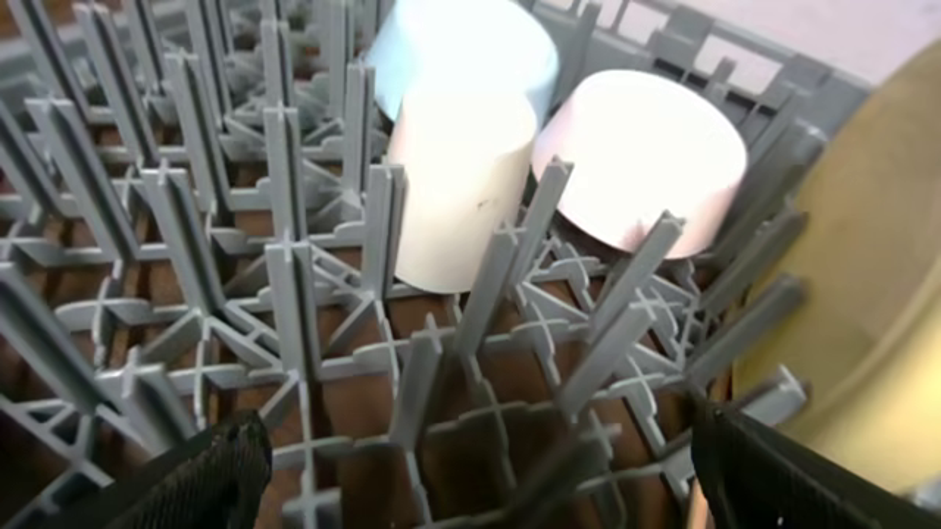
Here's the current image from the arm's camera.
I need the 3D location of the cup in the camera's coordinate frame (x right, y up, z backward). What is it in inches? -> -0.3, 1.4, -7.5
